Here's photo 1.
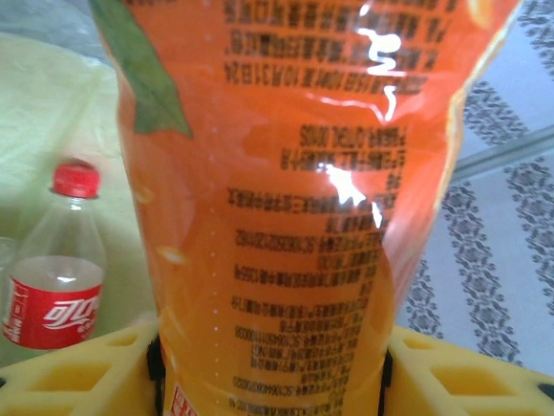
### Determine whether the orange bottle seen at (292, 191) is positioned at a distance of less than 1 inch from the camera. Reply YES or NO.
NO

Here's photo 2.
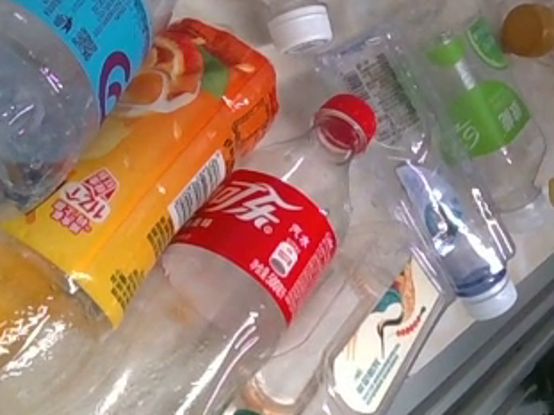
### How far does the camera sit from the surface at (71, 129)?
8.5 inches

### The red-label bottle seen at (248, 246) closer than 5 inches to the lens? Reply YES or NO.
NO

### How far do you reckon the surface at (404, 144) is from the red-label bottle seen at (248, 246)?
5.5 inches

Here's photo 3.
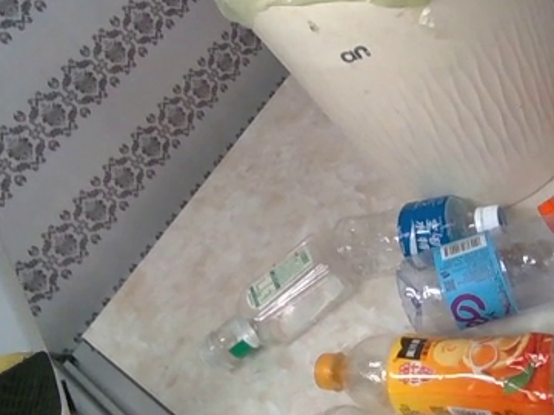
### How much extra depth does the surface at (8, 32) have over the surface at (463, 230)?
9.8 inches

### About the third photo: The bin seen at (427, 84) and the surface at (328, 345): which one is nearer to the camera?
the bin seen at (427, 84)

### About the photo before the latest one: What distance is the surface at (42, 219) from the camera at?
9.3 inches

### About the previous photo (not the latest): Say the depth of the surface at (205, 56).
11.2 inches

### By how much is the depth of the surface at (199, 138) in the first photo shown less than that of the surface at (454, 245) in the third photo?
16.7 inches

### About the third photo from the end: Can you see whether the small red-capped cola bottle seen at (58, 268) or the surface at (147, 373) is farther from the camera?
the small red-capped cola bottle seen at (58, 268)

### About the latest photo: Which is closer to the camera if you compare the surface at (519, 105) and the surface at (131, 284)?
the surface at (519, 105)

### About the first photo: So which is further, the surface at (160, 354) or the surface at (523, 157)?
the surface at (523, 157)

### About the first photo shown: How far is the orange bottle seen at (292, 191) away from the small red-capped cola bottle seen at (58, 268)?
10.2 inches

